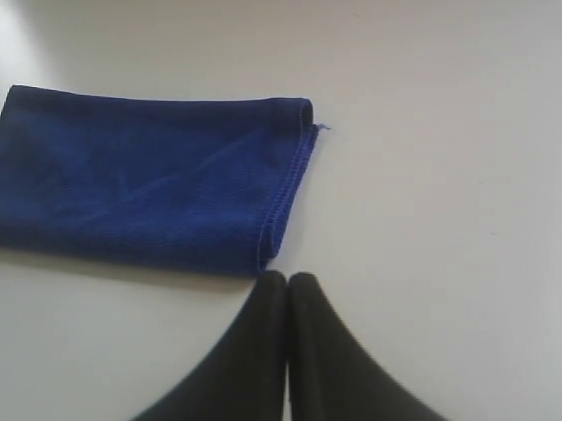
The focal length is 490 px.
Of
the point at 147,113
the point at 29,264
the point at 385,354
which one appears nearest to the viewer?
the point at 385,354

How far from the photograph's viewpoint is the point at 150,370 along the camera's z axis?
10.94 inches

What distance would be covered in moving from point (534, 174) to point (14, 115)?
452 millimetres

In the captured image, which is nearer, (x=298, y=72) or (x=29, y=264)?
(x=29, y=264)

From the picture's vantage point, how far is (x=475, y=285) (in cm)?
28.8

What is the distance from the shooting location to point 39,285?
334mm

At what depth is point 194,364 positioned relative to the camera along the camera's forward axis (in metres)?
0.277

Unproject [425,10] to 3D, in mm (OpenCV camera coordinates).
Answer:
(169, -234, 565)

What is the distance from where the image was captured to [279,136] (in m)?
0.391

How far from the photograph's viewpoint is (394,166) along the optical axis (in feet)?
1.222

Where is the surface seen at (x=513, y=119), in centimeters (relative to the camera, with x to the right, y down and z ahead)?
(18.7, -7.3, 39.4)

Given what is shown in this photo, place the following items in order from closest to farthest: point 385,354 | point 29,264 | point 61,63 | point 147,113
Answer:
1. point 385,354
2. point 29,264
3. point 147,113
4. point 61,63

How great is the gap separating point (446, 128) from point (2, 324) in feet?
1.135

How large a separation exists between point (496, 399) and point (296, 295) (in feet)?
0.605

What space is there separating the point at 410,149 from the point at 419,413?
0.337m

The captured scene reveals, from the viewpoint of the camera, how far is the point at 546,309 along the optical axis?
0.271m

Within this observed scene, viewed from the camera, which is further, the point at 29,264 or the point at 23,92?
the point at 23,92

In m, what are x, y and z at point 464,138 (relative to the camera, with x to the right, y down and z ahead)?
(0.144, -0.057, 0.386)

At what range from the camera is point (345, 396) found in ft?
0.232

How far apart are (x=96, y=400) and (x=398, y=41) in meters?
0.435

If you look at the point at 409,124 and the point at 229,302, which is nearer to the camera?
the point at 229,302

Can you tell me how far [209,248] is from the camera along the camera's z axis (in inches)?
12.24

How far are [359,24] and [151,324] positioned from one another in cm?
42.0
